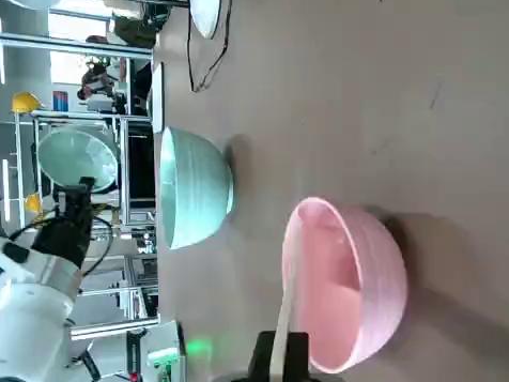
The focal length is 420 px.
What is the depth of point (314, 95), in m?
0.405
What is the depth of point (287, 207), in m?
0.475
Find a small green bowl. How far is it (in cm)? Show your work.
Position in the image: (197, 188)
Edge pixels: (196, 135), (196, 242)
Span in the image = 242 − 135 = 107 px
Real span ≈ 16.5 cm
Depth = focal length × real span ÷ span in the image = 420 × 16.5 ÷ 107 = 64.8 cm
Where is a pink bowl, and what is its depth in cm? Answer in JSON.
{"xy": [364, 322], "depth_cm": 23.5}
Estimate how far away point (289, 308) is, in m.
0.160
